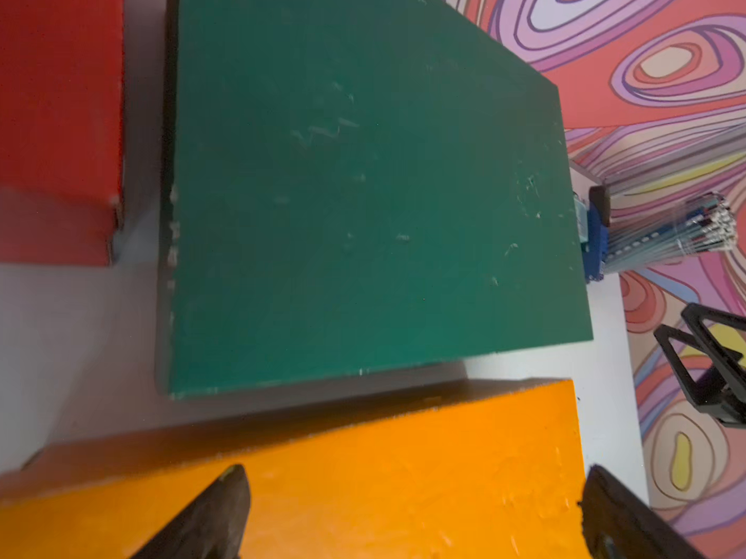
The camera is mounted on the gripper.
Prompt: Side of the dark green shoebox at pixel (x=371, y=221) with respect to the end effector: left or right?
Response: left

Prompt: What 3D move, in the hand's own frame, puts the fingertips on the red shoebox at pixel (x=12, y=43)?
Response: 0.128 metres to the left, 0.102 metres up, 0.072 metres forward

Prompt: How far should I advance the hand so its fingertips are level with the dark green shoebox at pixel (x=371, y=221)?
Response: about 0.125 metres

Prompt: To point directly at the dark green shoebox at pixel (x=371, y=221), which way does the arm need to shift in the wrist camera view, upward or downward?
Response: up

